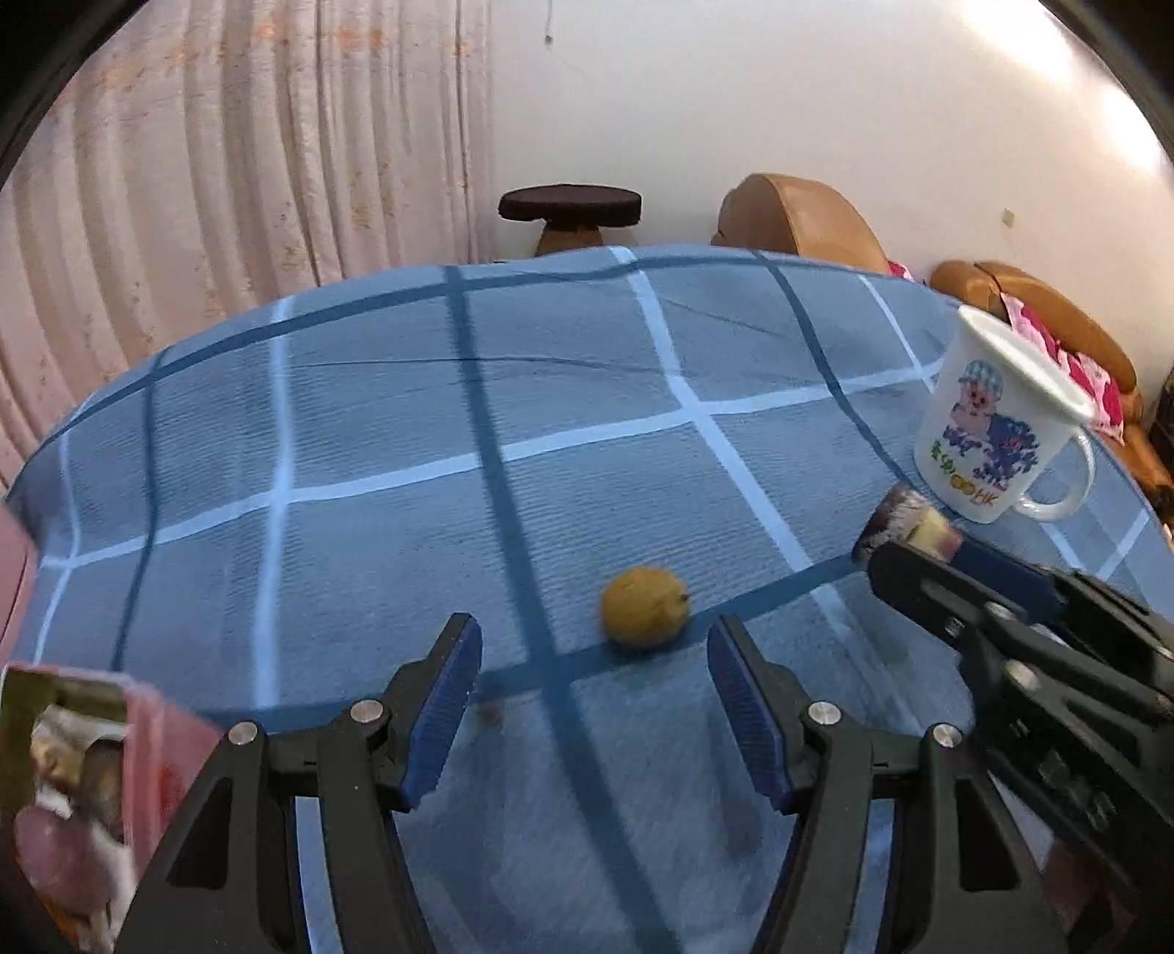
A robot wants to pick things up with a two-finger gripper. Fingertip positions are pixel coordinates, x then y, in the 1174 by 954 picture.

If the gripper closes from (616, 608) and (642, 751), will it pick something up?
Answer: No

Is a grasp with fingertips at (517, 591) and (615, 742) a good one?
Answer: No

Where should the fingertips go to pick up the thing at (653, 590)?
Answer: [[638, 563], [646, 681]]

